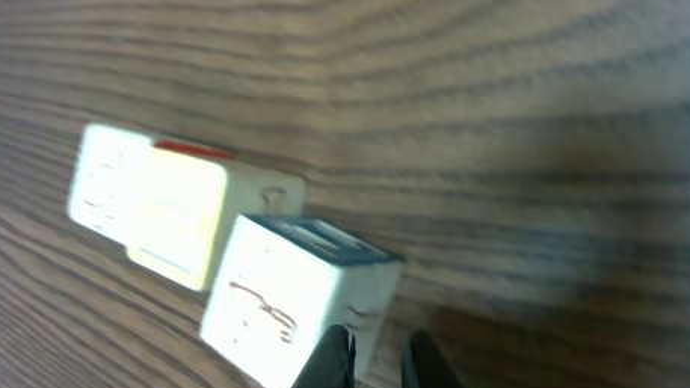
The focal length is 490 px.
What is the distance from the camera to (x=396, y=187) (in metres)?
0.125

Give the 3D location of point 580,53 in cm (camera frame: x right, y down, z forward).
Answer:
(5.2, -3.1, 10.1)

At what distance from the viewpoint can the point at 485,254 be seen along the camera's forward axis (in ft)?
0.362

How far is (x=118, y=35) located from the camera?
200mm

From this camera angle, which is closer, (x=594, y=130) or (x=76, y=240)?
(x=594, y=130)

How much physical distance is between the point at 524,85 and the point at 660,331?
58 mm

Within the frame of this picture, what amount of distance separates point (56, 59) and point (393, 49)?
0.171 metres

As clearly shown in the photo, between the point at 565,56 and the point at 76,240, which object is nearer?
the point at 565,56

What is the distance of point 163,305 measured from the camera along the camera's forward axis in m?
0.171

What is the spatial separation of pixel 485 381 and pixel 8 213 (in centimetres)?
22.5

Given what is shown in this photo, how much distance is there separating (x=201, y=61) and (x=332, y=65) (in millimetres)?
56

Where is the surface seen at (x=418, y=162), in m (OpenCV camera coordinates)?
(0.019, -0.008, 0.121)

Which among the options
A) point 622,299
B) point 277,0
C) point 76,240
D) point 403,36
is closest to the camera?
point 622,299

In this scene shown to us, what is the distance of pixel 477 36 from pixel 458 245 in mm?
51

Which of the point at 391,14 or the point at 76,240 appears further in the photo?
the point at 76,240

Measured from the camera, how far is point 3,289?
0.758 ft

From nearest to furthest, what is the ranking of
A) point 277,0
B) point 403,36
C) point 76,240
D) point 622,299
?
point 622,299 < point 403,36 < point 277,0 < point 76,240

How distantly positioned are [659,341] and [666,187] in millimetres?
30

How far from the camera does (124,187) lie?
13.6 centimetres

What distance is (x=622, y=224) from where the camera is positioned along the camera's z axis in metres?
0.095

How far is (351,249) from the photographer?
11.7 centimetres

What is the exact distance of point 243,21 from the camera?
0.161m

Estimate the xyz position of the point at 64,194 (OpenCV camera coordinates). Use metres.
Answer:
(-0.114, 0.000, 0.211)
